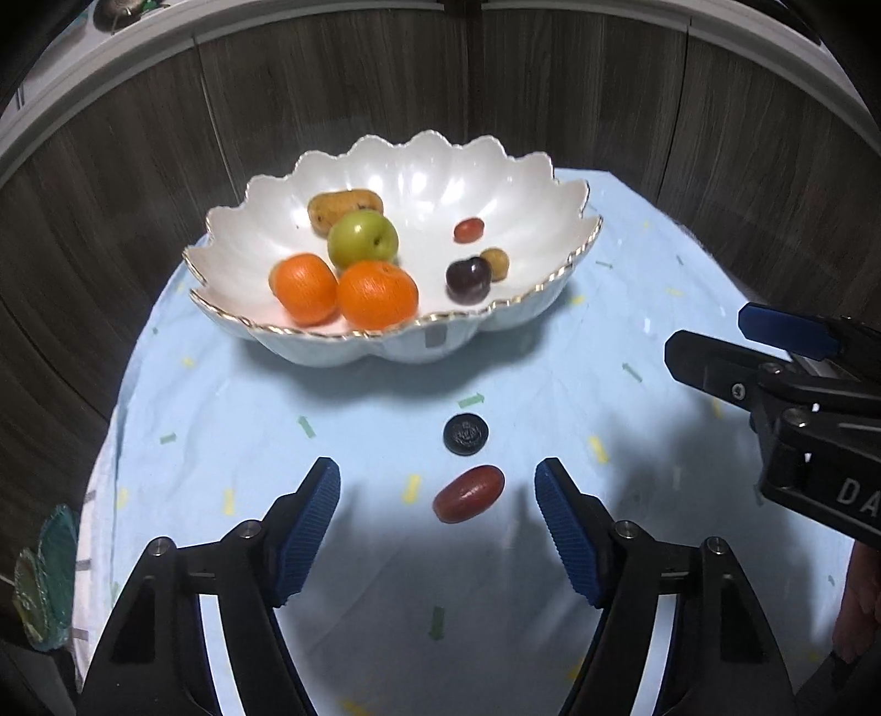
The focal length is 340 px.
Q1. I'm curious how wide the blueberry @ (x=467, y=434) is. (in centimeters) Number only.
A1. 2.2

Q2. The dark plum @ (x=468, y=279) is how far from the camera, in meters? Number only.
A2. 0.198

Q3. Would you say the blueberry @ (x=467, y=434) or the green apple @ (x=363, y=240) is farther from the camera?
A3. green apple

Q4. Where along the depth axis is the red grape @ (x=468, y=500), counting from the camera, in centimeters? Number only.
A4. 13.4

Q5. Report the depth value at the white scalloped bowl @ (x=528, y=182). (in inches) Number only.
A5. 9.6

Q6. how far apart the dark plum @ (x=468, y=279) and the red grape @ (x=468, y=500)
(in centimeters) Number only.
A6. 12.7

